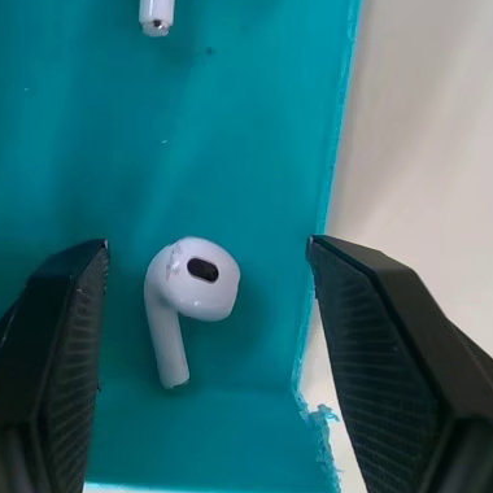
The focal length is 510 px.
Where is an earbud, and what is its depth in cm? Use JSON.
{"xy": [188, 300], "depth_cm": 10.8}
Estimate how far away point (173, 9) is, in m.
0.11
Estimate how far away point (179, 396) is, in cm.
11.5
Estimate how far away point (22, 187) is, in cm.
11.5
